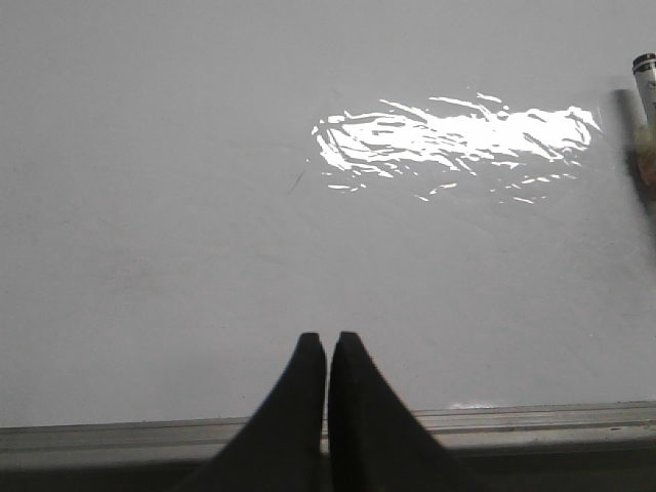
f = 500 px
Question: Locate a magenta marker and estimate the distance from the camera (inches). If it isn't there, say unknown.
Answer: unknown

